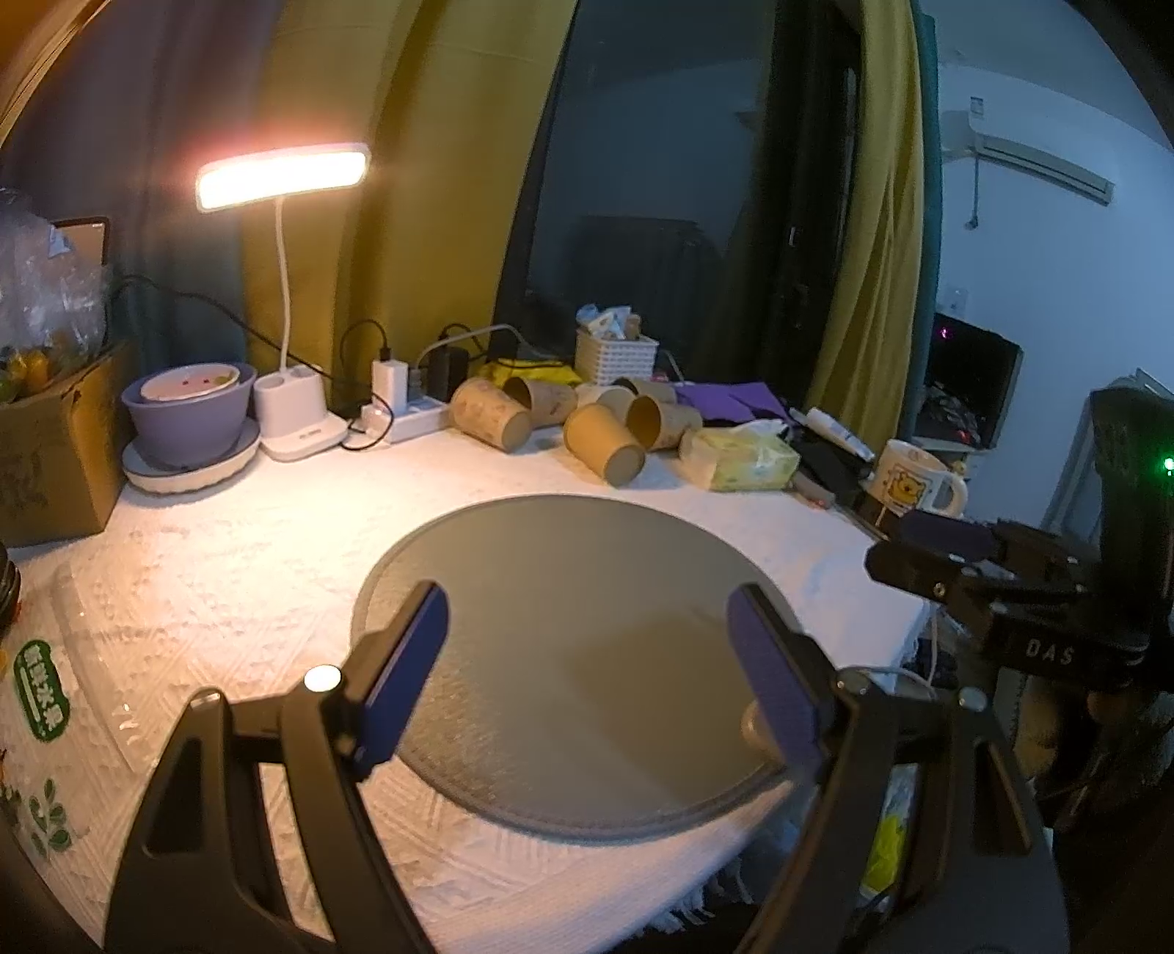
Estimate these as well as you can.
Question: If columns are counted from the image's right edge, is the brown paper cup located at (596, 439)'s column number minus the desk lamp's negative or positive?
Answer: negative

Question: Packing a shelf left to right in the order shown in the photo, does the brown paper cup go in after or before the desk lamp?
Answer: after

